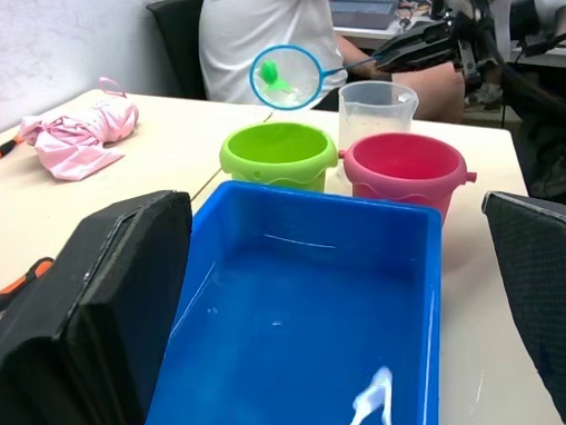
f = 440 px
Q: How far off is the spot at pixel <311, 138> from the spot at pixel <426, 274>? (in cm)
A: 22.1cm
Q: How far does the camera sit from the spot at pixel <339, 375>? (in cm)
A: 29.0cm
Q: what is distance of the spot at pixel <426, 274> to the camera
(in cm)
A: 28.1cm
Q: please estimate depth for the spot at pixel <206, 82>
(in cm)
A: 105.1cm
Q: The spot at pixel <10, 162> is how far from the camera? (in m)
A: 0.633m
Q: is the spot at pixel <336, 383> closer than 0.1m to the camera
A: No
